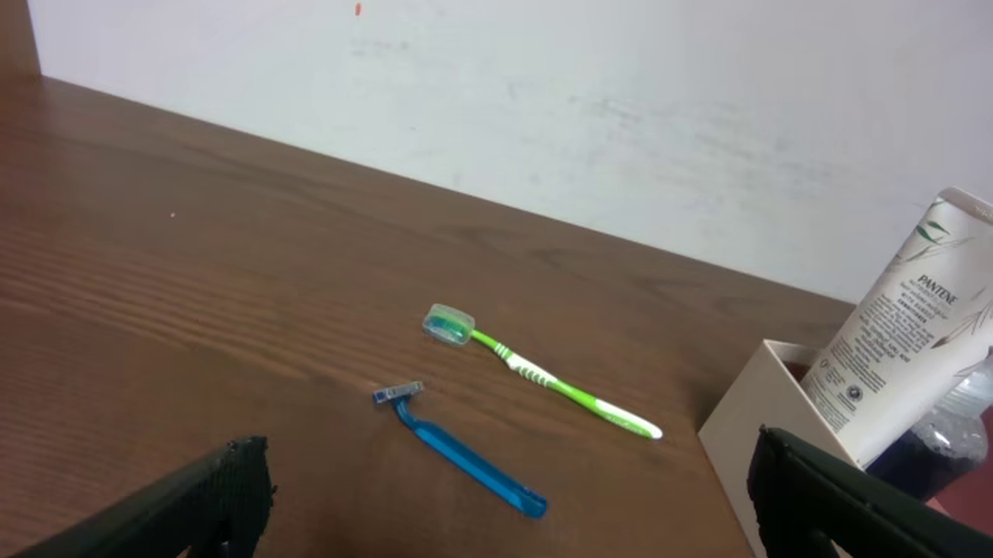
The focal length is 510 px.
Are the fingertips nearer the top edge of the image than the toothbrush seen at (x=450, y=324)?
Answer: No.
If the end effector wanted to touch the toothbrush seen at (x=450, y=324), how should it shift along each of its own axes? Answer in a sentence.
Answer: Move the gripper 0.036 m left, 0.122 m down and 0.252 m forward.
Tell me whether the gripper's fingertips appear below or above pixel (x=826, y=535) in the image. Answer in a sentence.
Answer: The gripper's fingertips appear above pixel (x=826, y=535) in the image.
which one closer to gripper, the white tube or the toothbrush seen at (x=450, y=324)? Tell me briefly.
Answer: That would be the white tube.
